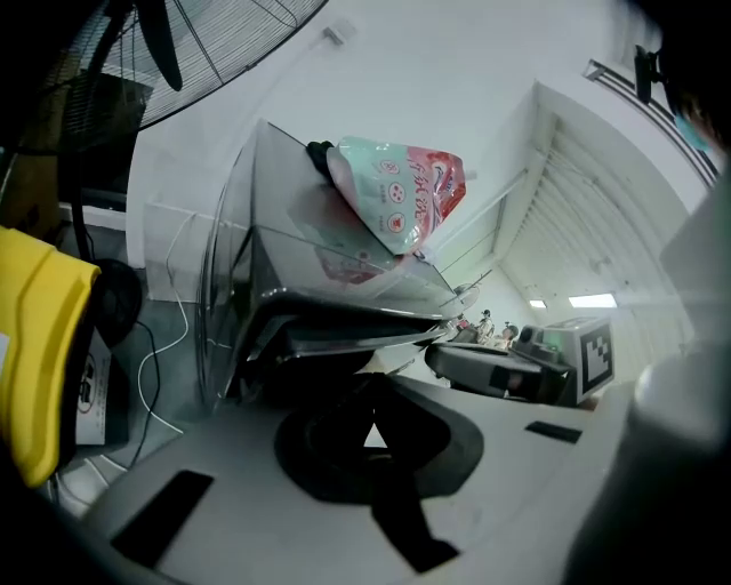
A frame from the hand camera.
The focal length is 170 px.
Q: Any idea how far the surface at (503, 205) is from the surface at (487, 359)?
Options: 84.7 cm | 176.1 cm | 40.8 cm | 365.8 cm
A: 365.8 cm
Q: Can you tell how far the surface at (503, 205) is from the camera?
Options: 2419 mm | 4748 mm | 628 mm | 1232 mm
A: 2419 mm
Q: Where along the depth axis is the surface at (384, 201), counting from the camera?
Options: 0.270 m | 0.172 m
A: 0.172 m
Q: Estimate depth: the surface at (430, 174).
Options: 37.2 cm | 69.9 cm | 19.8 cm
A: 19.8 cm
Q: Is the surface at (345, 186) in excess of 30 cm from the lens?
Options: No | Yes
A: No
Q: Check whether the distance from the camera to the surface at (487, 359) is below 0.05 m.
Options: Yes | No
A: No
